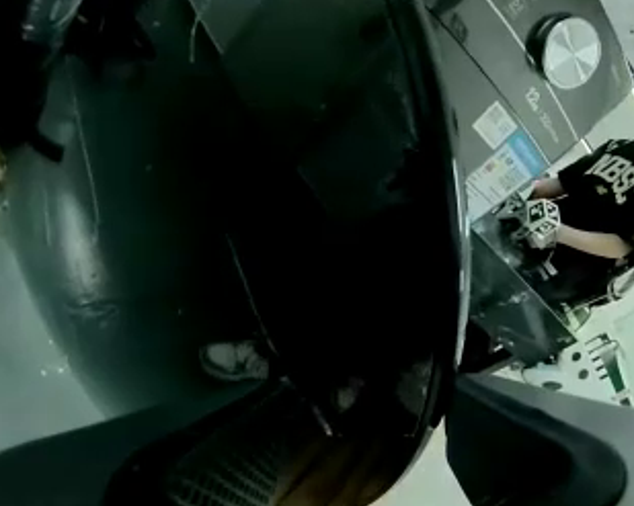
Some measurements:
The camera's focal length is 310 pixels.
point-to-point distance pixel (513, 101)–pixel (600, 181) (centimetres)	88
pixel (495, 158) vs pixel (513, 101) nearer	pixel (513, 101)
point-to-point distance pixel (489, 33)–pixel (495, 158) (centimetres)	12
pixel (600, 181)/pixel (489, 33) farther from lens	pixel (600, 181)
